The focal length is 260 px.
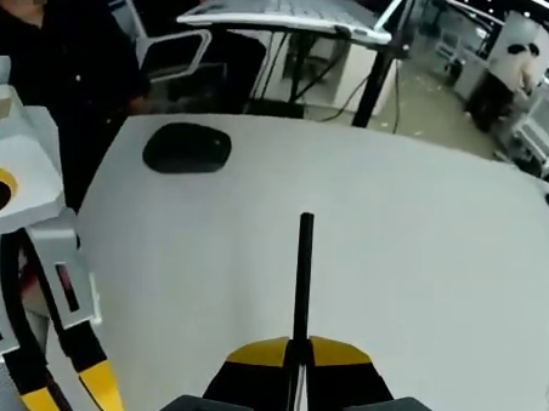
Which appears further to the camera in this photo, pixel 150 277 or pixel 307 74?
pixel 307 74

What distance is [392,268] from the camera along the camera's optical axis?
8.77 inches

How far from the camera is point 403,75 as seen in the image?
2730 millimetres

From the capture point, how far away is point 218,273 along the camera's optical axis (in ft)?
0.662

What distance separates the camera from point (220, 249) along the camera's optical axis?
216 mm

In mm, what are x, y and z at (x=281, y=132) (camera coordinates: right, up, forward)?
(8, 95, 325)

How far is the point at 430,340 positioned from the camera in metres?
0.179

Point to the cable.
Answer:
[304, 264]

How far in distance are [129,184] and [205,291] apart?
0.146 meters

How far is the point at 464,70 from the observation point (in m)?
2.539

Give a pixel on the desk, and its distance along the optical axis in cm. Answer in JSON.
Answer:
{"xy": [436, 241], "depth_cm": 25.0}

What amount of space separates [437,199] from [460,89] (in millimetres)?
3784

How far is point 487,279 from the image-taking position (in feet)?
0.736

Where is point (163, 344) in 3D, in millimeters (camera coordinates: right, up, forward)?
(-85, -103, 159)

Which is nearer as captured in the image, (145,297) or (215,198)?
(145,297)

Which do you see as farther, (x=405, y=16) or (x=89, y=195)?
(x=405, y=16)

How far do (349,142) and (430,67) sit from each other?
4316 millimetres

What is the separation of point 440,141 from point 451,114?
91.0 centimetres

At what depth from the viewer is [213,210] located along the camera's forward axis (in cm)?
23.9
